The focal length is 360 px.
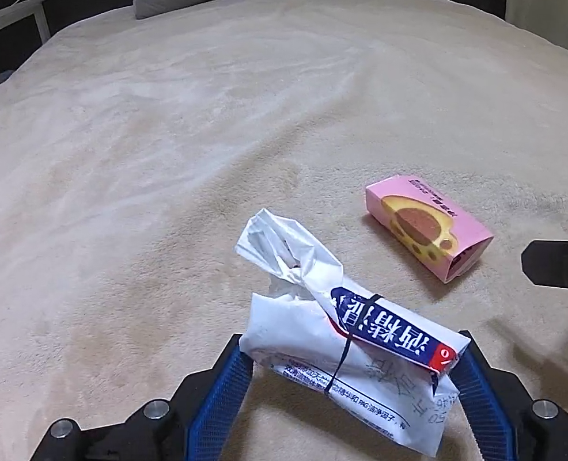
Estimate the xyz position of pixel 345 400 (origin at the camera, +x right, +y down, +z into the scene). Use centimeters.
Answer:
(1.6, 4.9, 9.2)

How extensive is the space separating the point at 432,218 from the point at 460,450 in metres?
0.106

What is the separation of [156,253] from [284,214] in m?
0.073

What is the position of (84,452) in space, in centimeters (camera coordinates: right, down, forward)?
(-4.8, 4.7, 6.0)

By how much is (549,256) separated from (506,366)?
5.5 cm

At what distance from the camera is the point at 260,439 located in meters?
0.119

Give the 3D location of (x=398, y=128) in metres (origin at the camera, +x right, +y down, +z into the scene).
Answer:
(0.086, -0.080, 0.257)

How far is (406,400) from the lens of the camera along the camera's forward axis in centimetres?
8.6

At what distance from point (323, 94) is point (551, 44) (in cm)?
76.2

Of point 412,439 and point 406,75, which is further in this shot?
point 406,75

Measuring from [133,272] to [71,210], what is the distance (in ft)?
0.297

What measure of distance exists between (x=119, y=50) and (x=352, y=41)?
0.457 m

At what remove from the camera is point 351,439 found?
0.115 m

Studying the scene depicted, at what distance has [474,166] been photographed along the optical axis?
8.79 inches

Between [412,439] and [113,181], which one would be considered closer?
[412,439]

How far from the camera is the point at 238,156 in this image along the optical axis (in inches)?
9.05

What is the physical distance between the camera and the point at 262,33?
51.2cm

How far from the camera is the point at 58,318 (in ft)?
0.515

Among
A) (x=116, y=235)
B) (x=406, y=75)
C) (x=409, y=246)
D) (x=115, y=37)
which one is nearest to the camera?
(x=409, y=246)

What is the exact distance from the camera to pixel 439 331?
0.285 ft

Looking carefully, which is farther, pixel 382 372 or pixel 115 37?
pixel 115 37

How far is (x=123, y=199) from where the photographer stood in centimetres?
21.5

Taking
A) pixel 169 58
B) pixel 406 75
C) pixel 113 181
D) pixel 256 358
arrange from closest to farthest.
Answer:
pixel 256 358 < pixel 113 181 < pixel 406 75 < pixel 169 58
